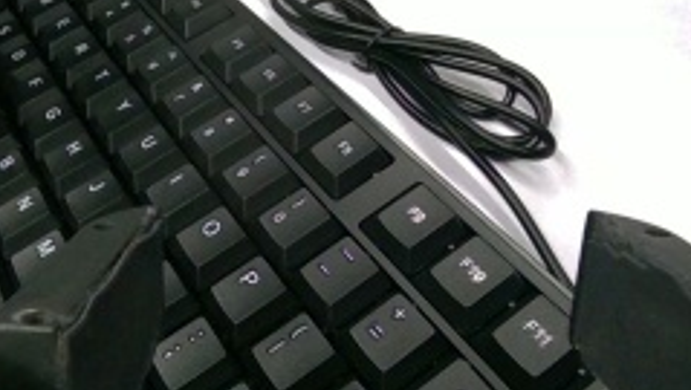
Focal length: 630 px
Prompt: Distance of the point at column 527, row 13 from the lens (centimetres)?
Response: I'd say 22.2 cm.

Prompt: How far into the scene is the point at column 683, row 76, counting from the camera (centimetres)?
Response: About 19.6 cm.

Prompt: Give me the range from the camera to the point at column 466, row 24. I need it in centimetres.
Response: The camera is 22.2 cm from the point at column 466, row 24.

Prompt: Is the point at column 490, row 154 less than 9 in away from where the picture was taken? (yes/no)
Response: yes

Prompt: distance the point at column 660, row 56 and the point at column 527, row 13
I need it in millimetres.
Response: They're about 45 mm apart.

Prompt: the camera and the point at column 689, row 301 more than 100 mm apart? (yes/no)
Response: no

